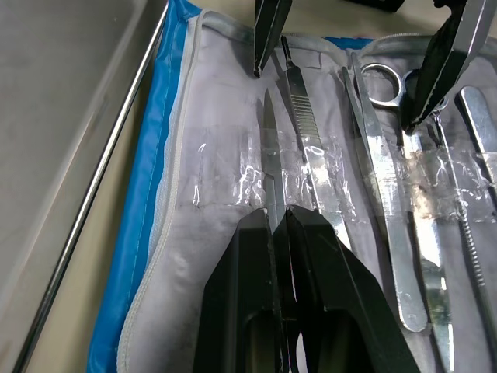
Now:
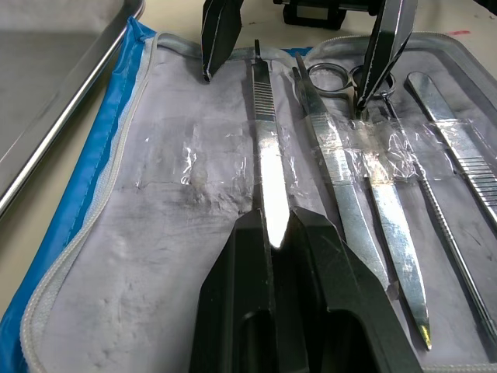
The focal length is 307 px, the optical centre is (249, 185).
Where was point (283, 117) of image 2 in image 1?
[335, 130]
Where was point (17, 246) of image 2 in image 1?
[77, 255]
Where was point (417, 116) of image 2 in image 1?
[465, 144]
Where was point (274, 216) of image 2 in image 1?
hidden
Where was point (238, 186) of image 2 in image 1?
hidden
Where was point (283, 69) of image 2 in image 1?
[334, 66]
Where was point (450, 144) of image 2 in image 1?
[494, 182]
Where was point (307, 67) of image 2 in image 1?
[359, 67]
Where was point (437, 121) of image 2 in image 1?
[484, 153]
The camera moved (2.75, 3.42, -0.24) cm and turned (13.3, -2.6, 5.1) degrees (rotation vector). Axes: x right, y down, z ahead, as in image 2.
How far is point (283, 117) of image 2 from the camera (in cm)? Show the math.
Match in image 1: (335, 130)
Lens distortion: small
Without the rotation = (335, 130) rotated by (-13.3, 2.6, -5.1) degrees = (347, 194)
Shift in y = 194 − 117 = 77 px
Pixels from centre = 194 − 185 = 9 px
Depth = (focal length × move down − pixels from centre × move ahead) ÷ shift = (307 × 3.42 − 9 × (-0.24)) ÷ 77 = (1049.94 − (-2.16)) ÷ 77 = 1052.1 ÷ 77 = 13.7 cm
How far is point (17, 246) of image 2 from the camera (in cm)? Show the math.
Match in image 1: (77, 255)
Lens distortion: small
Without the rotation = (77, 255) rotated by (-13.3, 2.6, -5.1) degrees = (91, 349)
Shift in y = 349 − 246 = 103 px
Pixels from centre = 349 − 185 = 164 px
Depth = (focal length × move down − pixels from centre × move ahead) ÷ shift = (307 × 3.42 − 164 × (-0.24)) ÷ 103 = (1049.94 − (-39.36)) ÷ 103 = 1089.3 ÷ 103 = 10.6 cm
